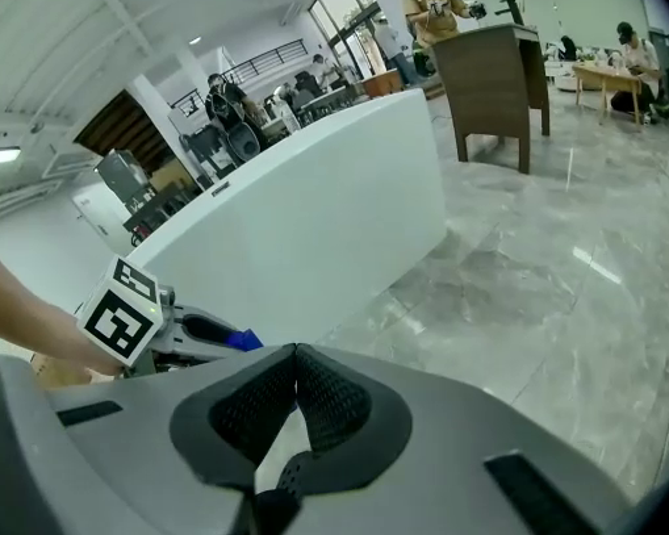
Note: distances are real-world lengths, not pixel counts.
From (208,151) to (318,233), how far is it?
308.0 cm

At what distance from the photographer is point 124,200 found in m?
2.035

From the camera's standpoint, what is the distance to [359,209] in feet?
1.761

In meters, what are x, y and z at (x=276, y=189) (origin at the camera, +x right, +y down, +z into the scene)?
(-0.124, -0.170, 0.403)

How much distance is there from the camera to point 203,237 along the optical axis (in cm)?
36.9

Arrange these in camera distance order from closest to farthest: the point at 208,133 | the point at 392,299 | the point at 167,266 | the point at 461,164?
1. the point at 167,266
2. the point at 392,299
3. the point at 461,164
4. the point at 208,133

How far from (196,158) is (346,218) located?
10.596 ft

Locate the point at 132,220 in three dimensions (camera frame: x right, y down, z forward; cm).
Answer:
(-271.8, -61.0, 183.2)

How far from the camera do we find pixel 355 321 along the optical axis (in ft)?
2.381

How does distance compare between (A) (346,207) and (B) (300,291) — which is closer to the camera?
(A) (346,207)

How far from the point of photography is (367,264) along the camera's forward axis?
2.147 ft

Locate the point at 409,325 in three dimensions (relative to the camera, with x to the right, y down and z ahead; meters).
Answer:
(0.245, 0.188, 0.638)

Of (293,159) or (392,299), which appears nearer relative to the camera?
(293,159)

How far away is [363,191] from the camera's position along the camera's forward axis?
0.516 meters

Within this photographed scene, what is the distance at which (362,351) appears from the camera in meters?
0.636

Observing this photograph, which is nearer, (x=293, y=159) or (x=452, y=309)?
(x=293, y=159)

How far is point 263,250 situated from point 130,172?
3615 millimetres

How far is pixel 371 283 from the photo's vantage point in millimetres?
708

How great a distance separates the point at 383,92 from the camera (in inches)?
108.61

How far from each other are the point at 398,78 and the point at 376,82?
49.7cm

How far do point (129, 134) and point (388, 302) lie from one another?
4841 millimetres

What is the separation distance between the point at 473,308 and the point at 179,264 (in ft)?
2.706

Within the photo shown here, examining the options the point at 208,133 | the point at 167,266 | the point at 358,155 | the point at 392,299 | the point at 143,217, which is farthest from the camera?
the point at 208,133
